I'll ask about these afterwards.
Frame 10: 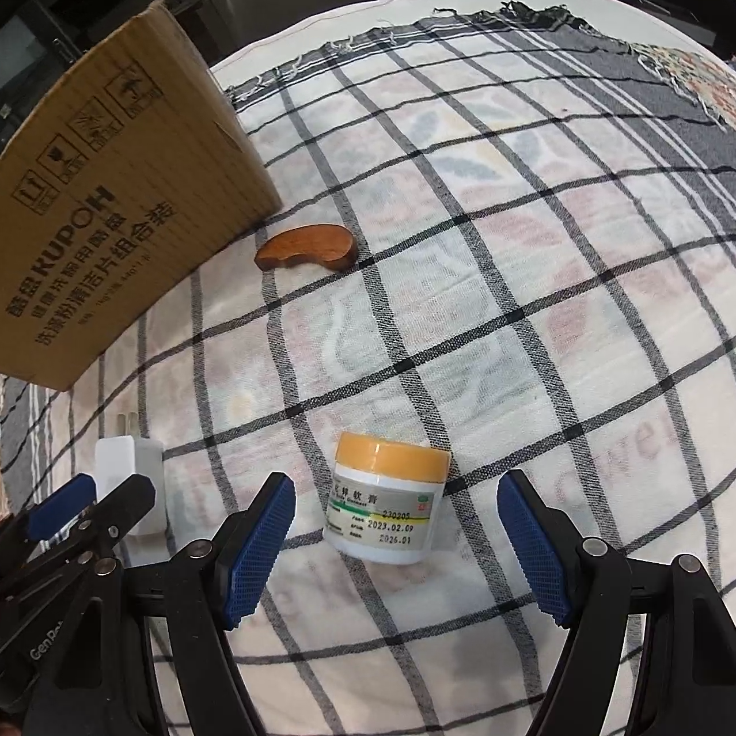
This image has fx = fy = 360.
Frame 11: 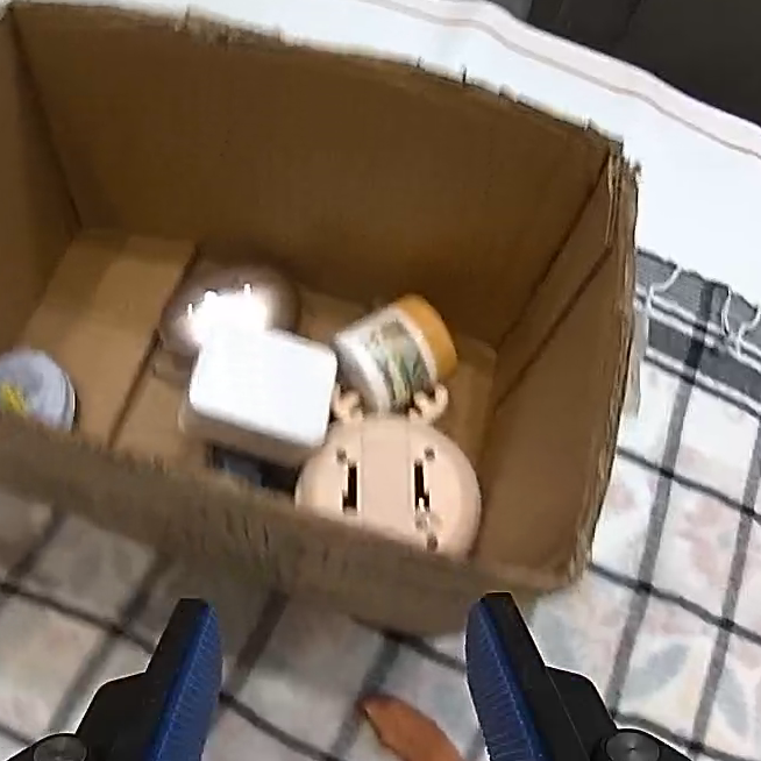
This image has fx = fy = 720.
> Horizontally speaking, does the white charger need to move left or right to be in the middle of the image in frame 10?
Right.
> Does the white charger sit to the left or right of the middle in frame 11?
Left.
